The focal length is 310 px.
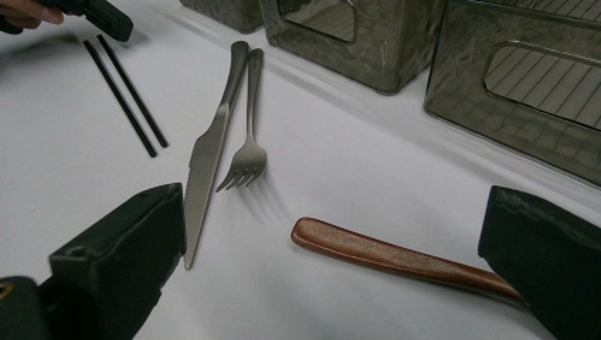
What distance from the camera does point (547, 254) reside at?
70 millimetres

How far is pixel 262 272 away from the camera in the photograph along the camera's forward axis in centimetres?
15.2

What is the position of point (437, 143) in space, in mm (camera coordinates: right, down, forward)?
(86, -16, 192)

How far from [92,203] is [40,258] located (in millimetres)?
39

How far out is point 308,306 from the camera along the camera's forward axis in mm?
138

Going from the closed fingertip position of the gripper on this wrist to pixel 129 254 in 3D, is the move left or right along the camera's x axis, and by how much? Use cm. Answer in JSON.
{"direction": "left", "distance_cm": 4.2}

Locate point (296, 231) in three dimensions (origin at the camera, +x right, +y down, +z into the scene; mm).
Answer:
(-2, 32, 158)

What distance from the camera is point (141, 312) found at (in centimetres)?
6.3

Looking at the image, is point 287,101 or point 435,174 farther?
point 287,101

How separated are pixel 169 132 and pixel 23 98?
182 mm

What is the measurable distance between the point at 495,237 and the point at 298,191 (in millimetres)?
112

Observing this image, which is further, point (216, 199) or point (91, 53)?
point (91, 53)

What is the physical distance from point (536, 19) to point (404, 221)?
0.363ft

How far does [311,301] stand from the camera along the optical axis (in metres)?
0.14

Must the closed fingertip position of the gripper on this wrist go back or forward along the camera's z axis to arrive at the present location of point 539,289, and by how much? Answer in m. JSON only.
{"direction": "back", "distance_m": 0.040}

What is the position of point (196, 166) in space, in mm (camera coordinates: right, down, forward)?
(-68, -2, 202)

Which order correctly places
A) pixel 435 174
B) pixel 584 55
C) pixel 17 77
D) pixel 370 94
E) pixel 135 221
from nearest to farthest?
pixel 135 221 < pixel 584 55 < pixel 435 174 < pixel 370 94 < pixel 17 77

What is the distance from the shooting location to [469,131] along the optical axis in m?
0.20

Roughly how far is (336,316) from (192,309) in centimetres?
6.7

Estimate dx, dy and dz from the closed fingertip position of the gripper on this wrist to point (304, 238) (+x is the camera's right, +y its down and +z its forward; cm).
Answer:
(-0.7, 2.8, 4.3)

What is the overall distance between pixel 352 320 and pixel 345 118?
0.13m

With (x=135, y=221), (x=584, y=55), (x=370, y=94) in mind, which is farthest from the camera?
(x=370, y=94)

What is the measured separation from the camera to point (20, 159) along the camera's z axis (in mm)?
235

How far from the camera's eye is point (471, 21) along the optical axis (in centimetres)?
15.8

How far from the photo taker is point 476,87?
0.18m

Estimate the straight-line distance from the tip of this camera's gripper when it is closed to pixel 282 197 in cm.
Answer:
7.1

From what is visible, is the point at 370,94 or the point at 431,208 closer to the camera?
the point at 431,208
